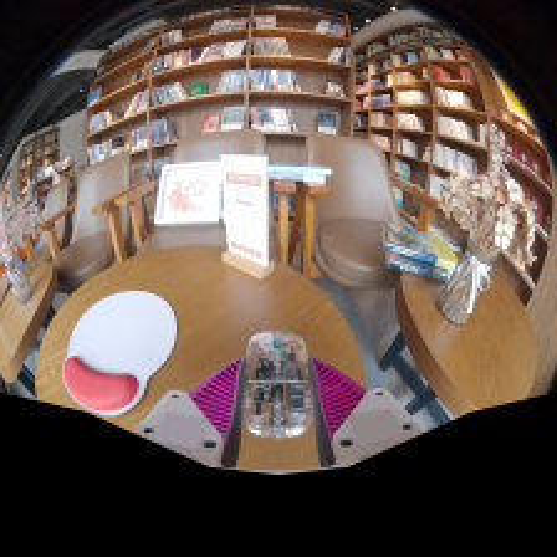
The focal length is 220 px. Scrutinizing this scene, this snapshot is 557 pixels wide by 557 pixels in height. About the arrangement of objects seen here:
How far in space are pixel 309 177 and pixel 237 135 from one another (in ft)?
1.674

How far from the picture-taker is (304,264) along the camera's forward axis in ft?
2.650

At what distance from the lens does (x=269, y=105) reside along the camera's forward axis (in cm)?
153.0

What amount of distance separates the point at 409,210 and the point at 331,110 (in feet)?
5.556

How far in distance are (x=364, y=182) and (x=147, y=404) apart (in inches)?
45.26

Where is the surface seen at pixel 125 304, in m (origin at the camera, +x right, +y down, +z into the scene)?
(-0.288, 0.051, 0.332)

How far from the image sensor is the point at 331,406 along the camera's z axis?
0.308 ft

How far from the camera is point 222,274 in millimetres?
421

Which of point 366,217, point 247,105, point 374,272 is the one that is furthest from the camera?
point 247,105

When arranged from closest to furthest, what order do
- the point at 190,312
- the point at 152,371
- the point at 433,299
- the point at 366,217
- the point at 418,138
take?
the point at 152,371 → the point at 190,312 → the point at 433,299 → the point at 366,217 → the point at 418,138

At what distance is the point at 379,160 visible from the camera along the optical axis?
0.937 meters

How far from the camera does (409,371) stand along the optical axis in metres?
0.671

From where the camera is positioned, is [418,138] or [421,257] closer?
[421,257]

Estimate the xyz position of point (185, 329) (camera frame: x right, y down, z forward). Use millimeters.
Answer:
(-143, 79, 305)

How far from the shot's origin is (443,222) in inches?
73.96

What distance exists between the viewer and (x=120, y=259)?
0.748 m

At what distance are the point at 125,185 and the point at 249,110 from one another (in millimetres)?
1202

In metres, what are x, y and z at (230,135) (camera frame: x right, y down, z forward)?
(-0.232, -0.677, 0.856)

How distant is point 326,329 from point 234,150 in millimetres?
908

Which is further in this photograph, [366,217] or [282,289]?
[366,217]

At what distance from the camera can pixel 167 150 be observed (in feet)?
5.516

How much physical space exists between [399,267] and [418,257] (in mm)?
62
